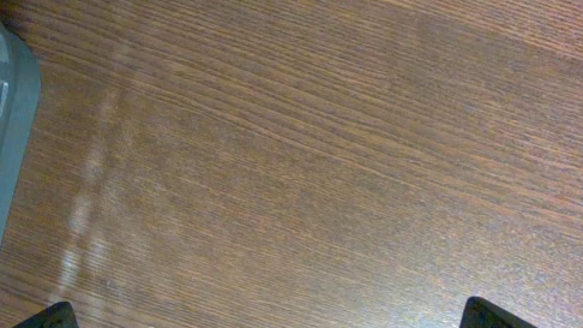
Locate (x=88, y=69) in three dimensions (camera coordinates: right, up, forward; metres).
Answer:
(-0.137, 0.064, 0.258)

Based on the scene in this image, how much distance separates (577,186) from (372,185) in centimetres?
12.8

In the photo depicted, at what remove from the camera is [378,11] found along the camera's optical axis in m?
0.253

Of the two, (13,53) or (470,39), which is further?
(470,39)

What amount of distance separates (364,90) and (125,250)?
0.192 meters

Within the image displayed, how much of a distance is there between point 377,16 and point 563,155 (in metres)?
0.146

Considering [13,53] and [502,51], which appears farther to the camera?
[502,51]

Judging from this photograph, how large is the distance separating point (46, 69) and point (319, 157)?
0.195 metres

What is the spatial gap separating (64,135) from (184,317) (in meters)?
0.150

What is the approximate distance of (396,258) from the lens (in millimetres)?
255

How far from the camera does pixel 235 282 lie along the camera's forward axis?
0.847ft

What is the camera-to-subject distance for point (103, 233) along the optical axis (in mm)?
260

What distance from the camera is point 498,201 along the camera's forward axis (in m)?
0.253

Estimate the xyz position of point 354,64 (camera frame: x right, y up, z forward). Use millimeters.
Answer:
(40, 63, 254)

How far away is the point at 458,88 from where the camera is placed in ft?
0.828

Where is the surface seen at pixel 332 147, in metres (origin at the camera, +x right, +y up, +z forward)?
(0.026, 0.011, 0.255)

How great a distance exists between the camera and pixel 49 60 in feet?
0.848

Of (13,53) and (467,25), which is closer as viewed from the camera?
(13,53)

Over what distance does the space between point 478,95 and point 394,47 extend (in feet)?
0.199

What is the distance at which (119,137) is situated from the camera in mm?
258

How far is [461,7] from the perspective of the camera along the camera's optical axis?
0.826 feet
